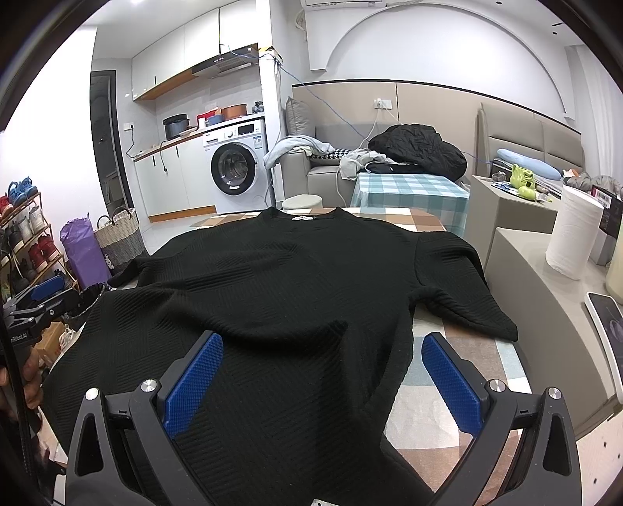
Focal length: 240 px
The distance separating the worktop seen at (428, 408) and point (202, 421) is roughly 194 millimeters.
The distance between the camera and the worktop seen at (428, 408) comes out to 157 millimeters.
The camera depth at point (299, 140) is 1640 millimeters.
